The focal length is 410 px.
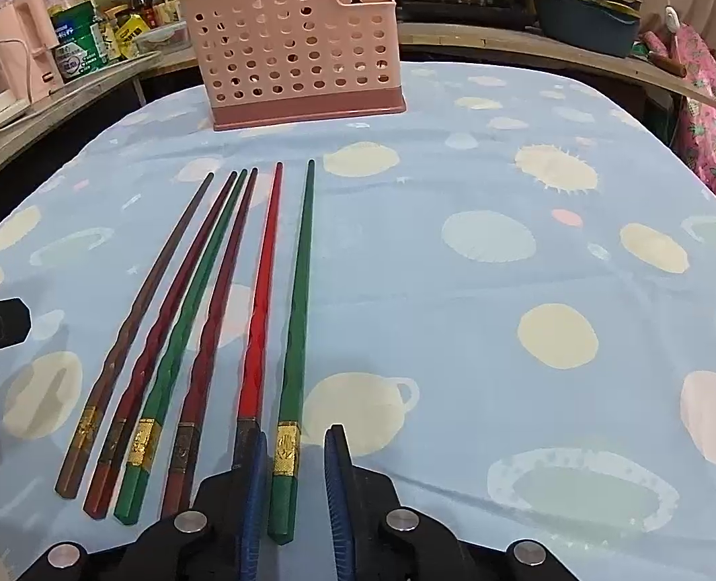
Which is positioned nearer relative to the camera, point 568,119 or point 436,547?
point 436,547

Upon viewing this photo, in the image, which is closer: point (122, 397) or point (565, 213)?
point (122, 397)

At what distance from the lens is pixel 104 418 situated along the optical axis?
137mm

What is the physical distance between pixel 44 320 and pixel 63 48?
854 millimetres

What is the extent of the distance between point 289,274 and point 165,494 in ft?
0.373

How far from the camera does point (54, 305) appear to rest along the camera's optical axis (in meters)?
0.195

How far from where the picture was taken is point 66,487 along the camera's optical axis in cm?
11.3

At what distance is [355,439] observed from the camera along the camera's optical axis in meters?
0.130

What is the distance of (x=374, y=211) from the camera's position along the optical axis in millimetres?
229

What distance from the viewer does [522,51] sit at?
56.1cm

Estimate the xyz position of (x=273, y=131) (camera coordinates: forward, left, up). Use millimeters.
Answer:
(337, 68, 138)

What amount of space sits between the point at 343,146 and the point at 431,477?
245 millimetres

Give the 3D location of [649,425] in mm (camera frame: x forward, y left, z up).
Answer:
(122, -111, -45)

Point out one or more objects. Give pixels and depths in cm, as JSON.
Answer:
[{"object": "green chopstick", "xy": [294, 350], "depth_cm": 15.8}, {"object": "blue tablecloth", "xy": [496, 305], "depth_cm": 17.1}, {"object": "pink perforated utensil holder", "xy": [294, 66], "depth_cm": 32.7}]

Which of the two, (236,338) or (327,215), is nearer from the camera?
(236,338)

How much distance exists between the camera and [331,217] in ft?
0.747

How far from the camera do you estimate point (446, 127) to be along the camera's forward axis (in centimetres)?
31.6

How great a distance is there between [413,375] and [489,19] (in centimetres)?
85.1
